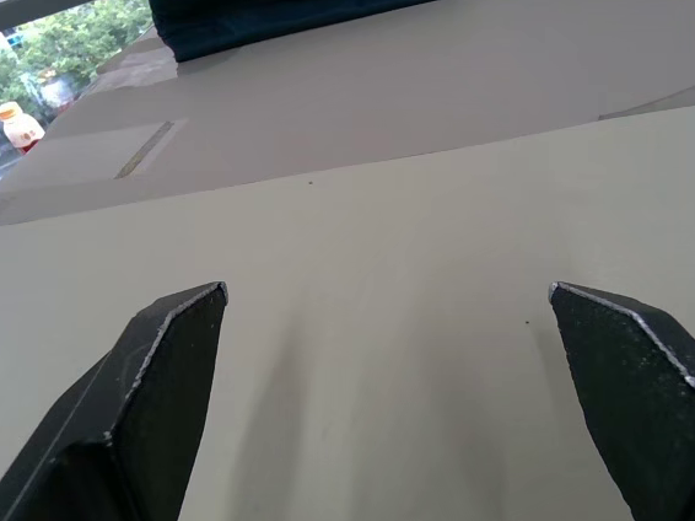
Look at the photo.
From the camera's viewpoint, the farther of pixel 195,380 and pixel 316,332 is pixel 316,332.
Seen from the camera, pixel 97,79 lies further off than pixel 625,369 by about 36.5 cm.
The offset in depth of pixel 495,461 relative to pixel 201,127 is -20.1 cm.
